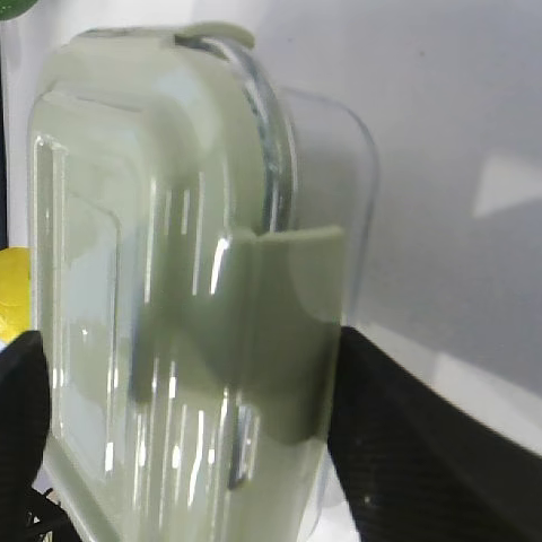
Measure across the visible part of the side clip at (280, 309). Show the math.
Real size ≈ 4.0 cm
Edges: (280, 233), (280, 448)
Size in pixels = 448 - 233 = 215 px
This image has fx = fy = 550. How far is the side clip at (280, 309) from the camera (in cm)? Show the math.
Depth = focal length × real size / size in pixels = 550 × 4.0 / 215 = 10.2 cm
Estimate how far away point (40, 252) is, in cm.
15.9
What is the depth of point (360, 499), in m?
0.101
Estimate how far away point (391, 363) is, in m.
0.100
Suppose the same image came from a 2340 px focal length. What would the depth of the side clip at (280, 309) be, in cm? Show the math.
Depth = focal length × real size / size in pixels = 2340 × 4.0 / 215 = 43.5 cm
